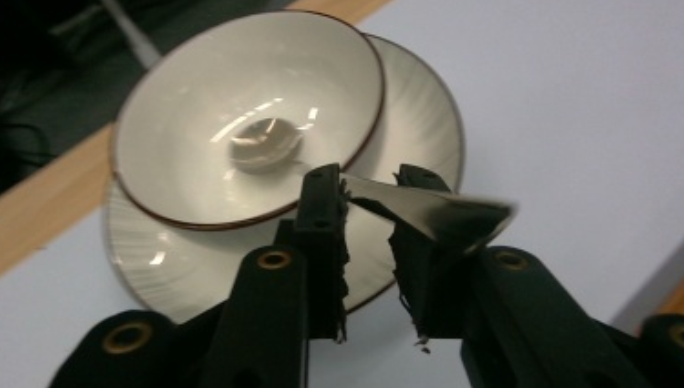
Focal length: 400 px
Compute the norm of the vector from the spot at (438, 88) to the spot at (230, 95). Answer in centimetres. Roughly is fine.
10 centimetres
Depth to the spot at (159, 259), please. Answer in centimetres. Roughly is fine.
19 centimetres
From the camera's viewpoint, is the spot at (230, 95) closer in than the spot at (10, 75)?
yes
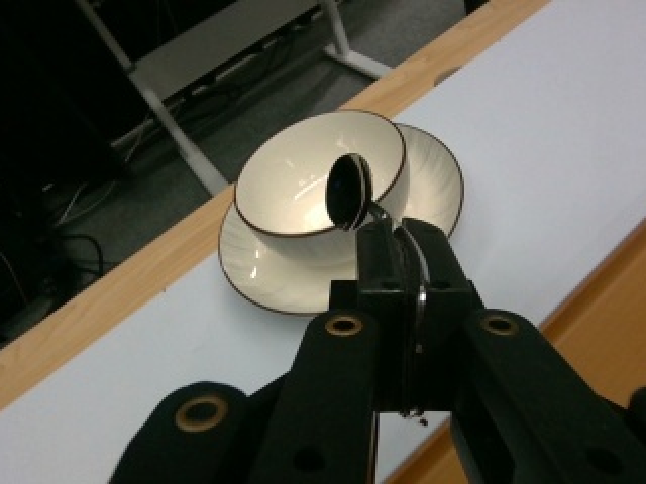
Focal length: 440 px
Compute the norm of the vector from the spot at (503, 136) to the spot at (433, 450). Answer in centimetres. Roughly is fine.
25 centimetres
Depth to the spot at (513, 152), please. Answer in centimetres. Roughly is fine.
33 centimetres
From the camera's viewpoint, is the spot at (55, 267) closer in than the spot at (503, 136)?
no
